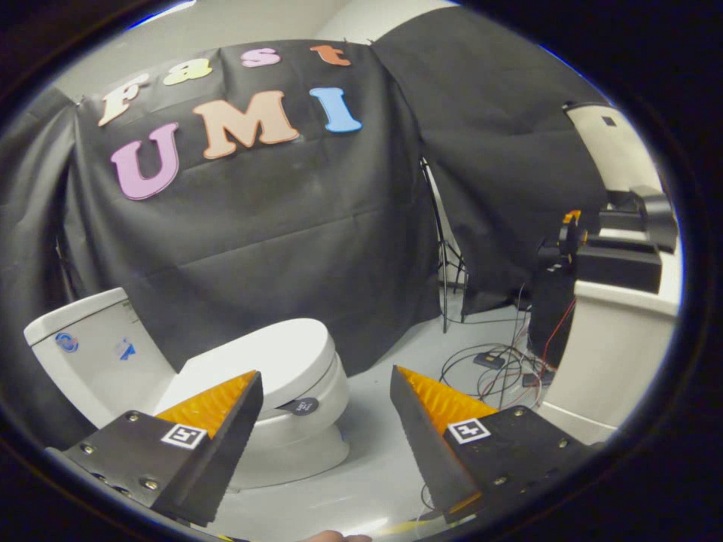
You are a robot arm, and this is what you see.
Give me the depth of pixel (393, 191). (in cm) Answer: Roughly 96.3 centimeters.
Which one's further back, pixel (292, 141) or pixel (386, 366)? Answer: Pixel (386, 366).
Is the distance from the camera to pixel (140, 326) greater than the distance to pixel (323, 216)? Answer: No.
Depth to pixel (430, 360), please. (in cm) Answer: Roughly 93.2 centimeters.
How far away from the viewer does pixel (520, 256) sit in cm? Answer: Roughly 101.9 centimeters.
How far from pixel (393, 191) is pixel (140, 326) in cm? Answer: Roughly 103.7 centimeters.
